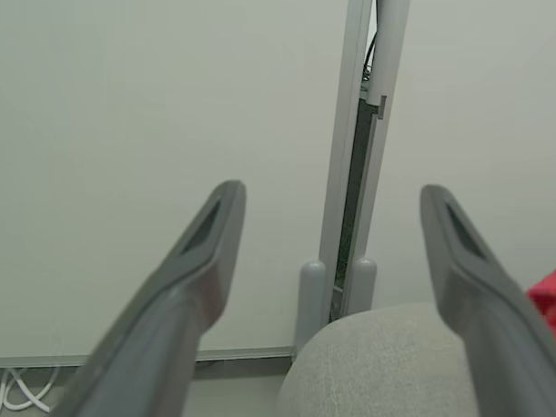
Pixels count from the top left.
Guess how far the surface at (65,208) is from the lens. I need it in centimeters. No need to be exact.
Its depth is about 61cm.
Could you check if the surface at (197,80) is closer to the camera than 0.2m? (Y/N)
N
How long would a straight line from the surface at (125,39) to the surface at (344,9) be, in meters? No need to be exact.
Best guess: 0.26m.
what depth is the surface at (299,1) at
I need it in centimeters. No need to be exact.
Close to 52cm.
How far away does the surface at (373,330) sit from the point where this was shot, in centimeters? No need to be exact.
About 40cm from the camera.
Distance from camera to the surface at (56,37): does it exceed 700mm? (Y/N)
N
